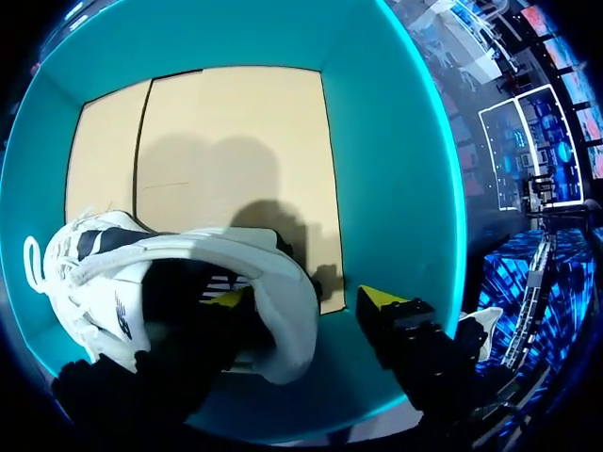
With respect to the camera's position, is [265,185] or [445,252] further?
[265,185]

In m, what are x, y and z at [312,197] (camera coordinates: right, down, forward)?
(0.006, -0.020, 0.196)

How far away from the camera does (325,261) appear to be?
19.8 cm

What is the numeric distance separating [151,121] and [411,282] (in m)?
0.277

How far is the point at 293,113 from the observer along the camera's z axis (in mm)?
193

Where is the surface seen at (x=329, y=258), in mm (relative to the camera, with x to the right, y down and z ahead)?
(24, 42, 199)

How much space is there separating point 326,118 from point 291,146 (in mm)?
56

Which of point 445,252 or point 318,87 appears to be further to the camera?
point 318,87

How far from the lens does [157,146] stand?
153 millimetres

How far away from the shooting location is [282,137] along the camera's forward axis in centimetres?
18.9

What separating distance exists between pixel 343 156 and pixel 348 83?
7.1 centimetres

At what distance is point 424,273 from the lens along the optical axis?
94 mm

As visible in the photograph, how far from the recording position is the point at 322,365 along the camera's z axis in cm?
11.2

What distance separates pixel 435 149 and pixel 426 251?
0.054m

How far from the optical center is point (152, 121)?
0.150 m

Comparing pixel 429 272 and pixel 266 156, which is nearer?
pixel 429 272

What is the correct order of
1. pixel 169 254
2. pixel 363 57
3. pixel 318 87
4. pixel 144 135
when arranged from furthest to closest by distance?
1. pixel 318 87
2. pixel 144 135
3. pixel 363 57
4. pixel 169 254

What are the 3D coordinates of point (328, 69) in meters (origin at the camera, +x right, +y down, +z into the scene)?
(0.026, -0.168, 0.180)

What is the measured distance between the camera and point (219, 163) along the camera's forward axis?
6.78 inches

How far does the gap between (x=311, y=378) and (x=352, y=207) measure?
140 mm

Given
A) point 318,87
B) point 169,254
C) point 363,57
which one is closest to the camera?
point 169,254

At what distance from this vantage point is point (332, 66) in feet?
0.561

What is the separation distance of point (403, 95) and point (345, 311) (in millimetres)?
199
